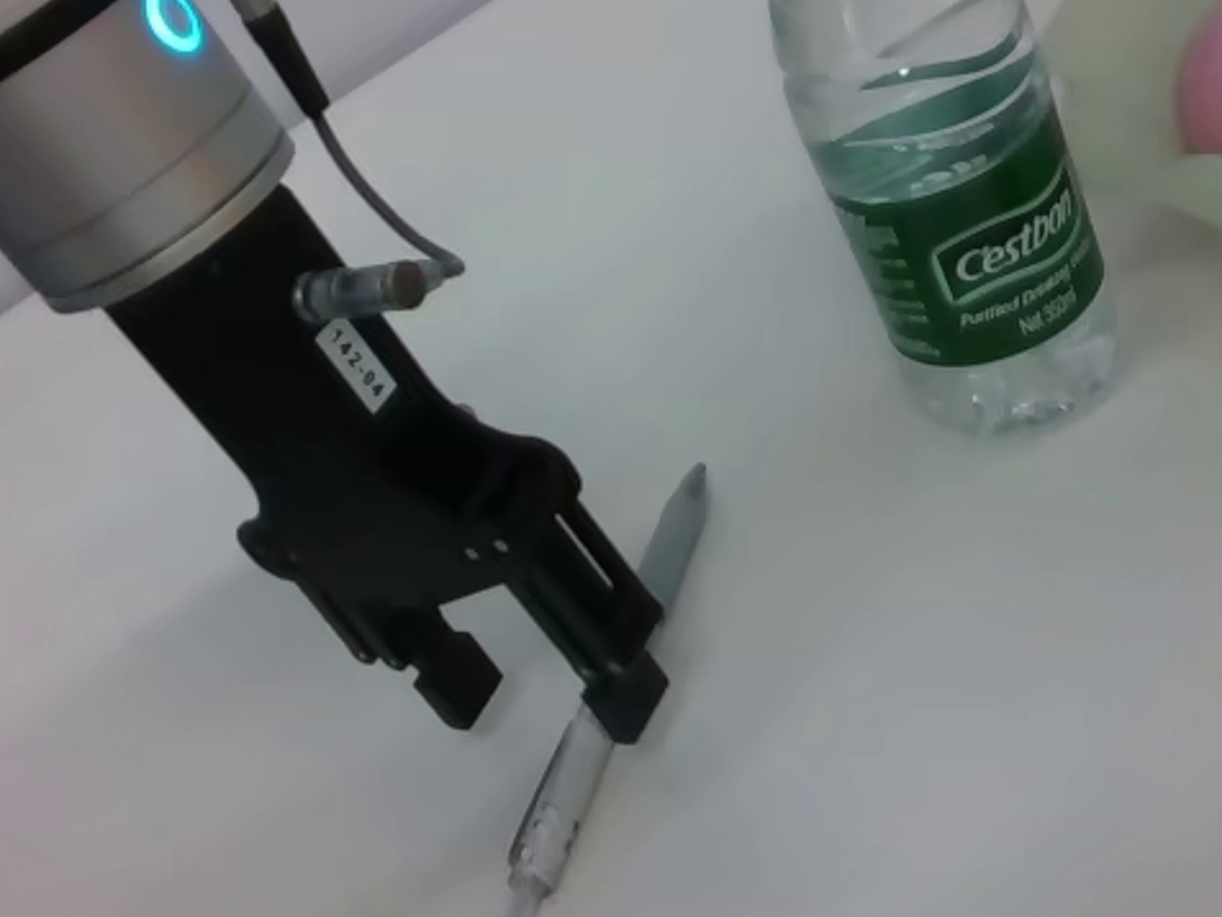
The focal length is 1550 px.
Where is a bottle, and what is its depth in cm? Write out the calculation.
Location: (948, 186)
Endpoints: (810, 156), (1049, 76)
Apparent size = √((1049 - 810)² + (156 - 76)²) = 252 px
Physical size ≈ 5.8 cm
Depth = focal length × physical size / apparent size = 1550 × 5.8 / 252 = 35.7 cm
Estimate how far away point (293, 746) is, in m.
0.445
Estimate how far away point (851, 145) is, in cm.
36.4
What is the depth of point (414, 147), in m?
0.744
